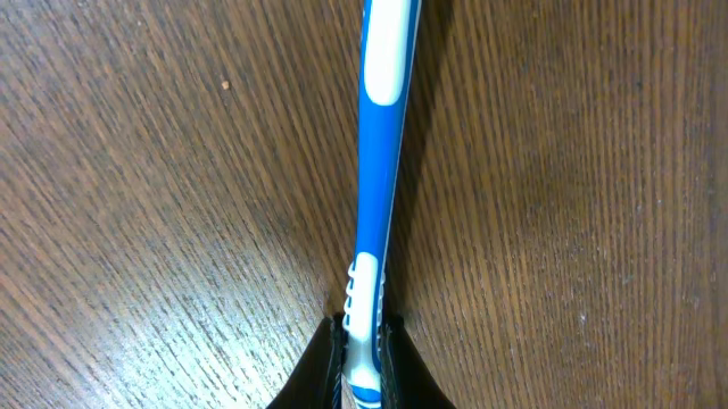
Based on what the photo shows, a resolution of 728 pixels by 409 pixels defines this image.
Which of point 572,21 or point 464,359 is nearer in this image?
point 572,21

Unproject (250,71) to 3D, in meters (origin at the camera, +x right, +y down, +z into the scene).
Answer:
(-0.023, -0.027, 0.074)

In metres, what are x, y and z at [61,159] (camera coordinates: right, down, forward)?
(-0.063, -0.009, 0.075)

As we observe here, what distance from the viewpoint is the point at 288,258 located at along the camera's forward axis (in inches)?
3.51

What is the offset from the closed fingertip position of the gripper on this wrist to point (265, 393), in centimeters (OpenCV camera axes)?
(-2.7, 1.9, 0.6)

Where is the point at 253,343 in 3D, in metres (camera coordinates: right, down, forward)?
(-0.029, 0.036, 0.096)

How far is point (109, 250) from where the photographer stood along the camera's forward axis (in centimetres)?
8.3

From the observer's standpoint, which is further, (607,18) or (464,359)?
(464,359)

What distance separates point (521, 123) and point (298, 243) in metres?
0.060

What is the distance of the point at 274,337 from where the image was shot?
9.6cm

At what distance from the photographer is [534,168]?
0.091 m

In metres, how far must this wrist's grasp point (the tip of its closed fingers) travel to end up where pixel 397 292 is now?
0.014

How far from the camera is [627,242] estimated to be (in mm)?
102

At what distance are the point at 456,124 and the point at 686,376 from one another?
125mm

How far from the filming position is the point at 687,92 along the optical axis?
0.090m

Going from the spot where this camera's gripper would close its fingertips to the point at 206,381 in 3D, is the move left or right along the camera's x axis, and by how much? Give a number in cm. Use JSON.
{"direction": "left", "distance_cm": 4.1}

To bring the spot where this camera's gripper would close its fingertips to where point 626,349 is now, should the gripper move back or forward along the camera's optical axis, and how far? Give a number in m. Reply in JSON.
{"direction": "forward", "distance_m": 0.021}

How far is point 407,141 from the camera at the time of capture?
83 mm

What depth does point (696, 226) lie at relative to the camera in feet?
0.343

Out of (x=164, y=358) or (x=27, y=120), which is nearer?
(x=27, y=120)

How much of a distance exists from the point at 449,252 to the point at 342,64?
0.173ft

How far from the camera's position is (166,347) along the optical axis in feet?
0.303

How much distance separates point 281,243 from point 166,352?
4.2 centimetres
